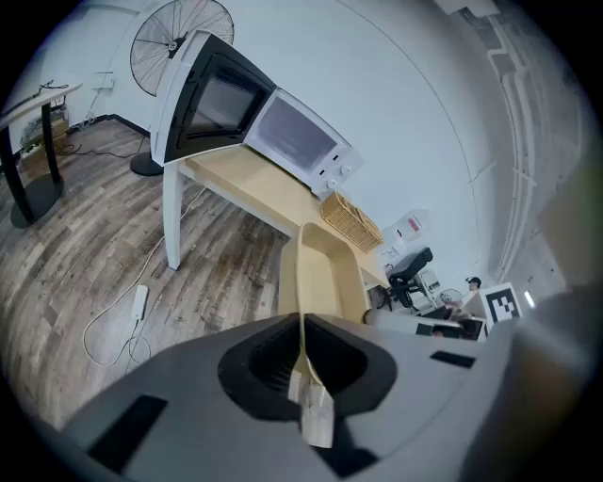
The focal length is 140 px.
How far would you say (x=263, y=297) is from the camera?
101.6cm

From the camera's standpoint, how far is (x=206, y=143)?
286 mm

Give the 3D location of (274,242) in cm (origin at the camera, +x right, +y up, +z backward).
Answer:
(-28.1, -0.5, -145.1)

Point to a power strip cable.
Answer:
(138, 307)

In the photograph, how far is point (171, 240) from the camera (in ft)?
1.71

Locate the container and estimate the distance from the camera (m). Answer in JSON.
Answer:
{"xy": [330, 274], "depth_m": 0.196}

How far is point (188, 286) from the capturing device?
714 millimetres

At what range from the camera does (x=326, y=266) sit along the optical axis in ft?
0.65

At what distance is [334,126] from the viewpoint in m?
0.45

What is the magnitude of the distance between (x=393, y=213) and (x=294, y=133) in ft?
5.13

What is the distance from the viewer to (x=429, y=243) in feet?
6.10

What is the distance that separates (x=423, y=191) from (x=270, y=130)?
1.72m

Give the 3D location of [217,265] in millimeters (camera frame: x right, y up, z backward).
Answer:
(-602, -171, -918)

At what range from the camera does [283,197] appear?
1.470 ft

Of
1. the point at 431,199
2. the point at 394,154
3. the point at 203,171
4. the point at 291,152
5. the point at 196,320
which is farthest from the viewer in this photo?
the point at 431,199

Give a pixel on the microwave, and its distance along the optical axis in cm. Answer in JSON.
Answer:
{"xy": [297, 141], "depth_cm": 50.0}

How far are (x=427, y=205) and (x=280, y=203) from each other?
75.48 inches

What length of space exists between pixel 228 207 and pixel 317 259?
1.39m

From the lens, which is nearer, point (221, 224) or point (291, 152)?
point (291, 152)

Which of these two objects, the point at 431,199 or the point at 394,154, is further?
the point at 431,199
